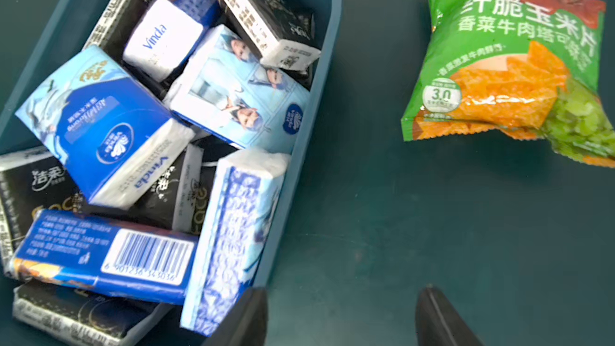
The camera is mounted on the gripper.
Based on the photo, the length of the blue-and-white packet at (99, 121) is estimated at 3.2 inches.
